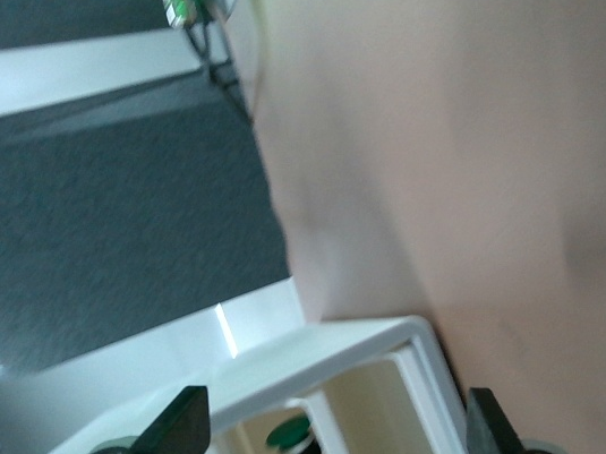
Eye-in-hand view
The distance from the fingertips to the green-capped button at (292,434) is 18 cm.
